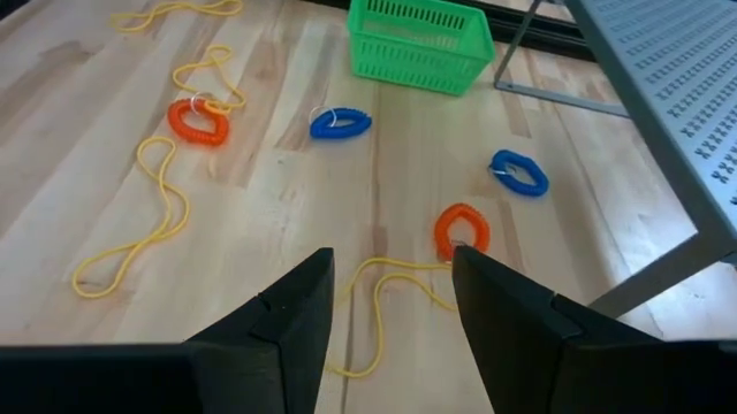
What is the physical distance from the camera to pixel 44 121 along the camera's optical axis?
0.966ft

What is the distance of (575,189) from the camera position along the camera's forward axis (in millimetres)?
356

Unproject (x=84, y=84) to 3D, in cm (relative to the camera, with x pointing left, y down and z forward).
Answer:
(24.8, -10.6, 32.7)

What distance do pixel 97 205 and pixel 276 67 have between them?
0.218 meters

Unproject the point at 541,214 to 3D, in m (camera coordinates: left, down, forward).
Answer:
(-0.153, 0.008, 0.327)

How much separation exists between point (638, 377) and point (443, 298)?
0.222 m

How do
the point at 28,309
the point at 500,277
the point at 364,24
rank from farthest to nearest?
the point at 364,24 → the point at 28,309 → the point at 500,277

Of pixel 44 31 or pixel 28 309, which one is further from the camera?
pixel 44 31

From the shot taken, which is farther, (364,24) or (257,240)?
(364,24)

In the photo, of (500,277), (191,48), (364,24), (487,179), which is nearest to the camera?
(500,277)

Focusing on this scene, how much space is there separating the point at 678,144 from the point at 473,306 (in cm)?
16.3

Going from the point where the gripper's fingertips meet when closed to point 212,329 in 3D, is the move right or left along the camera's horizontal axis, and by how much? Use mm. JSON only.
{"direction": "left", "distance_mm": 36}

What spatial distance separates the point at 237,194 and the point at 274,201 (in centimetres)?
2.8

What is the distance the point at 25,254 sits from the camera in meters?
0.230

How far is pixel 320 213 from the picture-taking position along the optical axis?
0.287 metres

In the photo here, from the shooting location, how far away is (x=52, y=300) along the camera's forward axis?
0.216 metres

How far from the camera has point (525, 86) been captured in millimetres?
454

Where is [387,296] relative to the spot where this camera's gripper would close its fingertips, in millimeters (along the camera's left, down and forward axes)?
(-4, 43, 146)

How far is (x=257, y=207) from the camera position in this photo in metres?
0.280

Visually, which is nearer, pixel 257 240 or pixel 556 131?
pixel 257 240

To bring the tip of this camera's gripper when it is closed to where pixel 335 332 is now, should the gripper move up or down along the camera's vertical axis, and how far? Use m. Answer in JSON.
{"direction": "down", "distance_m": 0.061}

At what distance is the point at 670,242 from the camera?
33.4 cm

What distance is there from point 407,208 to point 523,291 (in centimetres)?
23.0

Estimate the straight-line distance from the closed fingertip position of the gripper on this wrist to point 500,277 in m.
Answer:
0.032

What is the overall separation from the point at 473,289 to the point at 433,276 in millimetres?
183

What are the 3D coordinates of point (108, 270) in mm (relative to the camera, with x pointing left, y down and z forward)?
(161, 41, 232)

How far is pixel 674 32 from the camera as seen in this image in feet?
0.919
